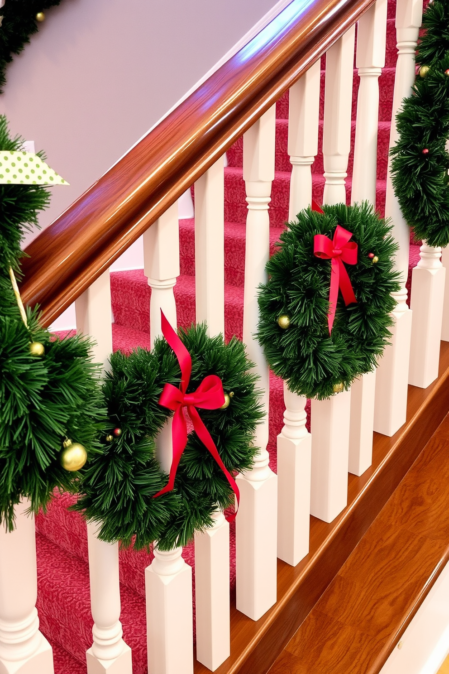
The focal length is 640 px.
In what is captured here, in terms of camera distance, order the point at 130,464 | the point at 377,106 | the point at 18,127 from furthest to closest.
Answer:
the point at 18,127
the point at 377,106
the point at 130,464

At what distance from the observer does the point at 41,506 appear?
0.70 m

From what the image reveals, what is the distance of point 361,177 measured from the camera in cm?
133

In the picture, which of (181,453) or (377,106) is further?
(377,106)

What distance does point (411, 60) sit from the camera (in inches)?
52.0

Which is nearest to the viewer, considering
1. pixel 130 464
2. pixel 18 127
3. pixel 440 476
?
pixel 130 464

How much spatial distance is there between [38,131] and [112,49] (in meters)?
0.42

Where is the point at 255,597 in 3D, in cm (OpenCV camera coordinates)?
(6, 48, 119)

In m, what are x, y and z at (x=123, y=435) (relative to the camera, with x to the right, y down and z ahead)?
(-0.13, 0.13, 0.83)

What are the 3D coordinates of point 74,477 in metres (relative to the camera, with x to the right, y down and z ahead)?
(-0.16, 0.15, 0.70)

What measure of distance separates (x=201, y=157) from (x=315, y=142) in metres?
0.31

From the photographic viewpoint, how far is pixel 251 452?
3.21 ft

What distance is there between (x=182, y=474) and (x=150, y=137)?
48 cm

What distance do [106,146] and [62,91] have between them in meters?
0.26

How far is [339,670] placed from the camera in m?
1.24

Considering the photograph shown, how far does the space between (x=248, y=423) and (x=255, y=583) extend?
0.40 meters

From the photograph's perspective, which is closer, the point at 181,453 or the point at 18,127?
the point at 181,453

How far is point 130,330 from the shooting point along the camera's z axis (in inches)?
82.1

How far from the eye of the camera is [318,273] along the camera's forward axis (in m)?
1.07

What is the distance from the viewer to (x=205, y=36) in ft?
8.29

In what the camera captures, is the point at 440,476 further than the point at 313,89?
Yes

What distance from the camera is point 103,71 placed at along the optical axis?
245cm

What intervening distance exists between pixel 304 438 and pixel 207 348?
16.1 inches
